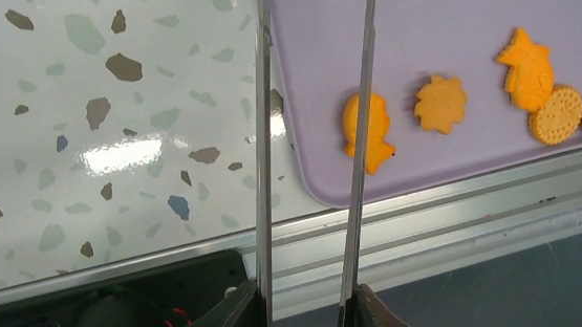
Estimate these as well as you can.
Q: In the picture, is the orange cookie at x=556, y=121 further left or further right than the purple tray at x=446, y=19?
[A] left [B] right
A: [B]
Q: State whether the fingertips appear to the right or left of the fish-shaped cookie at x=530, y=79 in the image.
[A] left [B] right
A: [A]
Q: Would going 48 centimetres forward take the gripper's fingertips beyond the fish-shaped cookie at x=530, y=79?
[A] Yes [B] No
A: [A]
